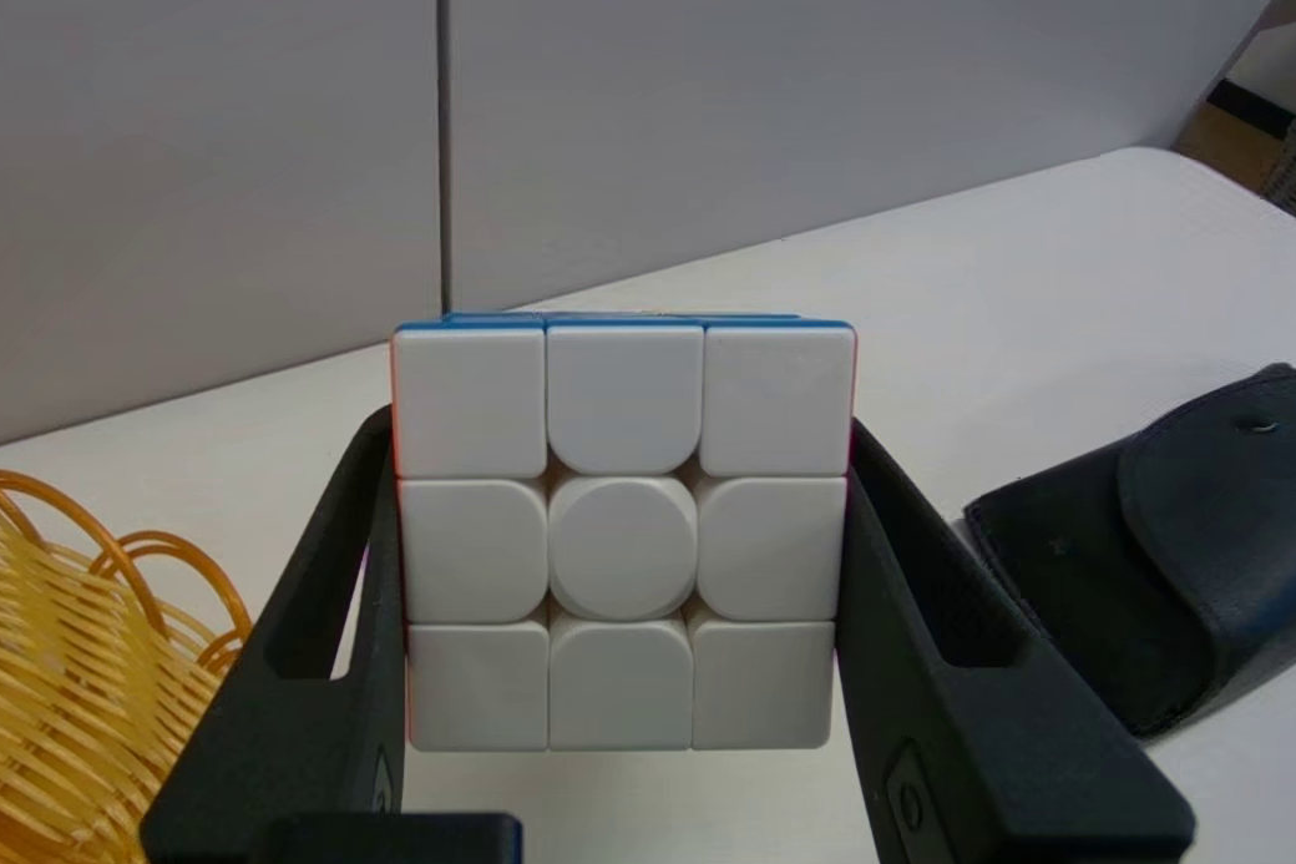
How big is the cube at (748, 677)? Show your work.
Actual size ≈ 1.9 cm
Edges: (694, 677), (831, 677)
Size in pixels = 831 − 694 = 137 px
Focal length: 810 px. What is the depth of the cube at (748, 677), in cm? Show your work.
Depth = focal length × actual size / size in pixels = 810 × 1.9 / 137 = 11.2 cm
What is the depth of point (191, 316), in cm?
23.5
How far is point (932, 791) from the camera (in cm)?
8.0
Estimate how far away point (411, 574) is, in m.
0.109
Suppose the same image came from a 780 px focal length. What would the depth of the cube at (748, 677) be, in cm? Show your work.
Depth = focal length × actual size / size in pixels = 780 × 1.9 / 137 = 10.8 cm
